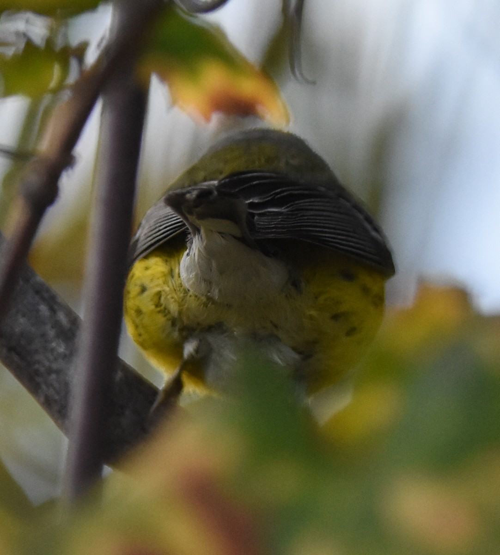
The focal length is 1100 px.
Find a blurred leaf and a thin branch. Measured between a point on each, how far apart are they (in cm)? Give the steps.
Blurred leaf: at (208, 72), depth: about 24.0 cm
Thin branch: at (105, 274), depth: about 21.9 cm
Gap across the image: about 4.8 cm
Depth gap = 24.0 - 21.9 = 2.1 cm
Total distance = sqrt(gap across the image^2 + depth gap^2) = sqrt(4.8^2 + 2.1^2) = 5.2 cm
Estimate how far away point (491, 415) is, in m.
0.171
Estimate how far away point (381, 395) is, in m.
0.177
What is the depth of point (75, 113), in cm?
20.1
